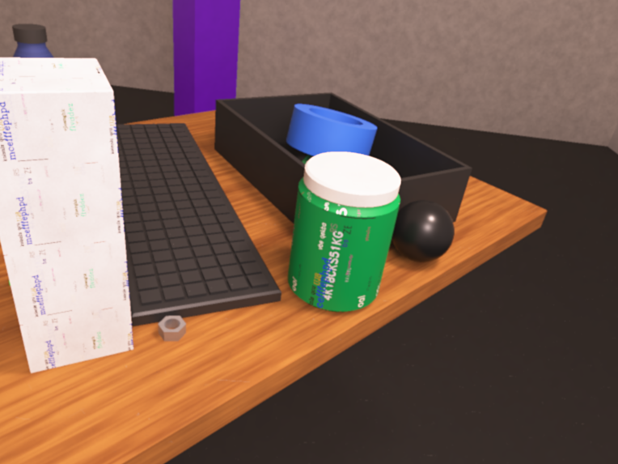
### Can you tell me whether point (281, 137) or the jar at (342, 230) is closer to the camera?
The jar at (342, 230).

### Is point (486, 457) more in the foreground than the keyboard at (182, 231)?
Nope.

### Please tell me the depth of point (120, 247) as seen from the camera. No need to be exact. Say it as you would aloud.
Fourteen inches.

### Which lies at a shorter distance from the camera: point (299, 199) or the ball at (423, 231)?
Point (299, 199).

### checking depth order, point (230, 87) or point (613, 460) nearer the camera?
Point (613, 460).

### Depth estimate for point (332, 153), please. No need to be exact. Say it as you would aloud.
Eighteen inches.

